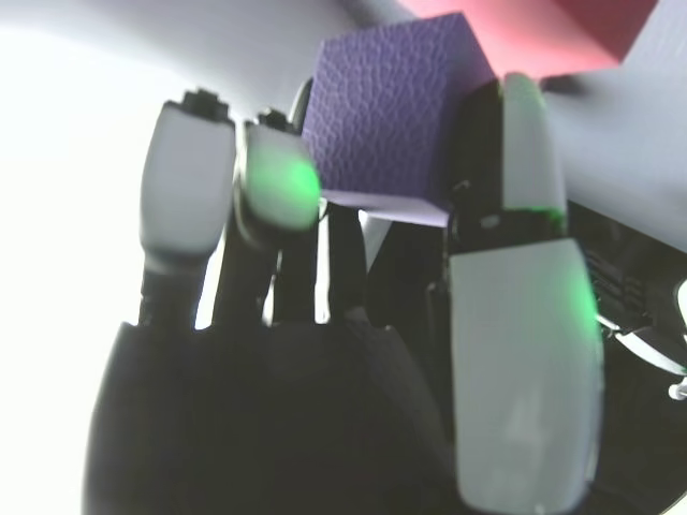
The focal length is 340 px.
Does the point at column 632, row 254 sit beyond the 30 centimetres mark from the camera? Yes
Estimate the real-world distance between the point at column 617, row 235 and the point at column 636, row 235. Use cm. 2.9 centimetres
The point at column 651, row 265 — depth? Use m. 0.595 metres
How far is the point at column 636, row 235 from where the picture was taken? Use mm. 604 millimetres
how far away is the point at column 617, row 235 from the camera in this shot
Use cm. 62.1 centimetres
